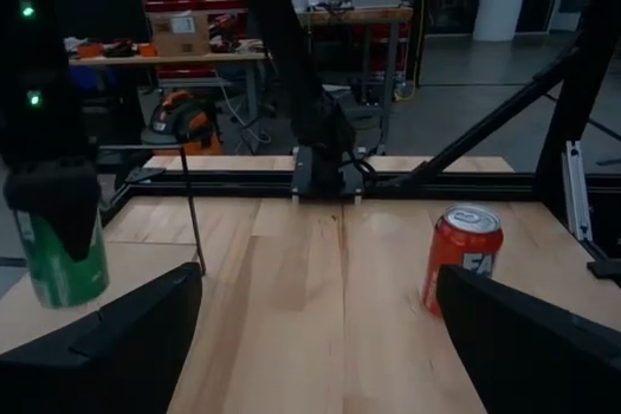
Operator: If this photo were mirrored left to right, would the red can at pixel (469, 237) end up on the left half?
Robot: yes
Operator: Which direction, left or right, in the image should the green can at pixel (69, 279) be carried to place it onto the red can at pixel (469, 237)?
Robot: right
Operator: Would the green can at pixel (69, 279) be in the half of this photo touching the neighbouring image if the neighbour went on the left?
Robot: yes
